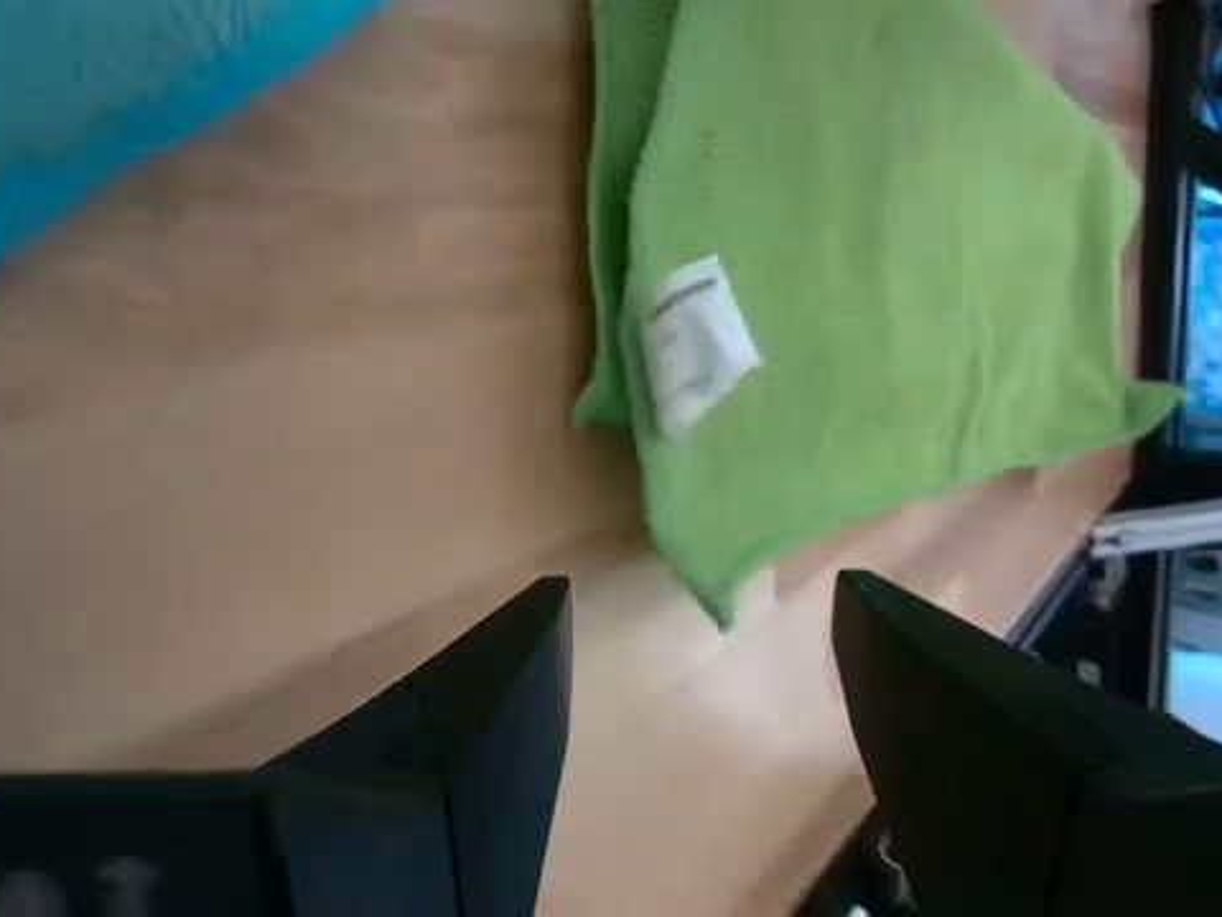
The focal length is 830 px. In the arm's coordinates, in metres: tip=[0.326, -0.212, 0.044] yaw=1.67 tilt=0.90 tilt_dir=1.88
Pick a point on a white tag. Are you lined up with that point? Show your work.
White tag: pixel (698, 340)
Spot straight below the gripper: (463, 549)
Gap right in the picture ≈ 0.044 m
Gap up in the picture ≈ 0.034 m
Picture right, in the arm's axes = (cos(yaw), sin(yaw)) = (cos(1.67), sin(1.67)) = (-0.099, 0.995)
Picture up, in the arm's axes = (-sin(yaw), cos(yaw)) = (-0.995, -0.099)
Move = gap right · picture right + gap up · picture up = 0.044 · (-0.099, 0.995) + 0.034 · (-0.995, -0.099) = (-0.038, 0.040) m
Goal = tip + move = (0.326, -0.212) + (-0.038, 0.040) = (0.288, -0.172) m
Length of the move = √((-0.038)² + 0.040²) = 0.055 m
Lined up (within 0.02 m)? 0.055 ≥ 0.02, so no
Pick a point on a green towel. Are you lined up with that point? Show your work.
Green towel: pixel (866, 161)
Spot straight below the gripper: (463, 549)
Gap right in the picture ≈ 0.143 m
Gap up in the picture ≈ 0.080 m
Picture right, in the arm's axes = (cos(yaw), sin(yaw)) = (cos(1.67), sin(1.67)) = (-0.099, 0.995)
Picture up, in the arm's axes = (-sin(yaw), cos(yaw)) = (-0.995, -0.099)
Move = gap right · picture right + gap up · picture up = 0.143 · (-0.099, 0.995) + 0.080 · (-0.995, -0.099) = (-0.094, 0.134) m
Goal = tip + move = (0.326, -0.212) + (-0.094, 0.134) = (0.232, -0.078) m
Length of the move = √((-0.094)² + 0.134²) = 0.164 m
Lined up (within 0.02 m)? 0.164 ≥ 0.02, so no
